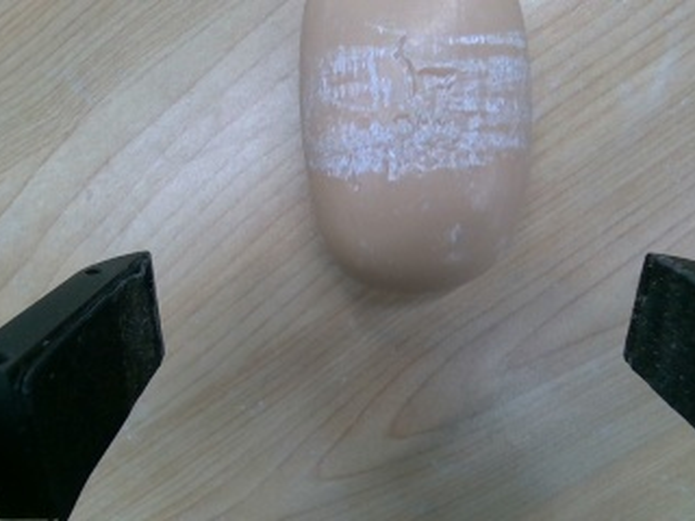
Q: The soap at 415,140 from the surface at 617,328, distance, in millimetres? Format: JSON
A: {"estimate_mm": 89}
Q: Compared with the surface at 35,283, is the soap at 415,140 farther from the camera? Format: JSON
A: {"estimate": false}
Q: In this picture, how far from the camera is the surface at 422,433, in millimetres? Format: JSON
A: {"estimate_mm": 149}
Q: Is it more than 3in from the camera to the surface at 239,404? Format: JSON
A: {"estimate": true}
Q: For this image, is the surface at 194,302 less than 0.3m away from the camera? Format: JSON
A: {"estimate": true}
